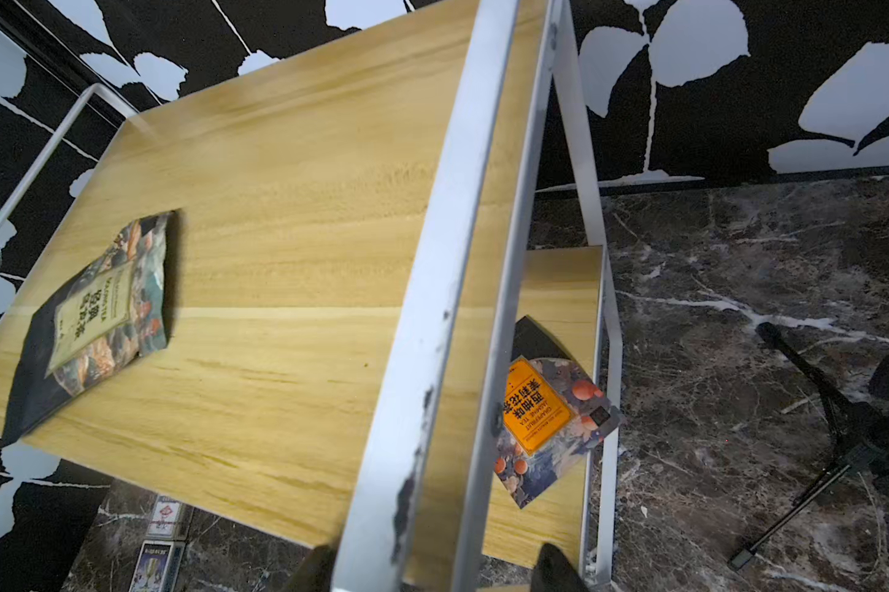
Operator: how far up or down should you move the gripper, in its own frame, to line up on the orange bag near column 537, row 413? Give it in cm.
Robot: It's 7 cm down in the gripper's frame.
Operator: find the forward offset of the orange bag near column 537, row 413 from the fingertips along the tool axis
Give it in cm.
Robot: 14 cm forward.
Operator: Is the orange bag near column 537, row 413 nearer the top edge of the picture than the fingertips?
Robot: Yes.
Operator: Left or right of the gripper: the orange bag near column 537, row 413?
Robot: Should be right.
